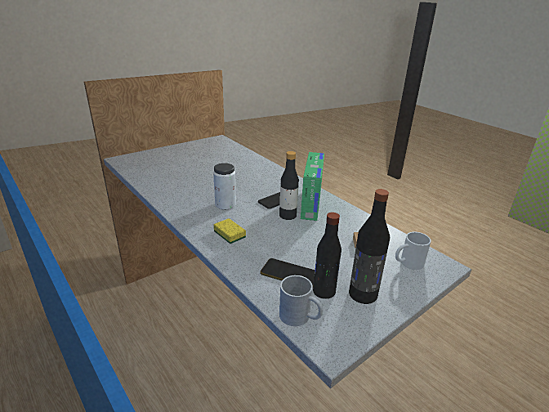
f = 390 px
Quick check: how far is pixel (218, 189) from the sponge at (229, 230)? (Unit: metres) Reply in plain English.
A string stretched from pixel (218, 189) to the sponge at (229, 230) would measure 0.19 m.
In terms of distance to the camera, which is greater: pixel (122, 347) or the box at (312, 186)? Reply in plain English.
Of pixel (122, 347) and the box at (312, 186), the more remote from the camera is pixel (122, 347).
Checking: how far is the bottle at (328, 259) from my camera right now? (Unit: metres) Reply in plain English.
Seen from the camera, the bottle at (328, 259) lies at a depth of 0.92 m.
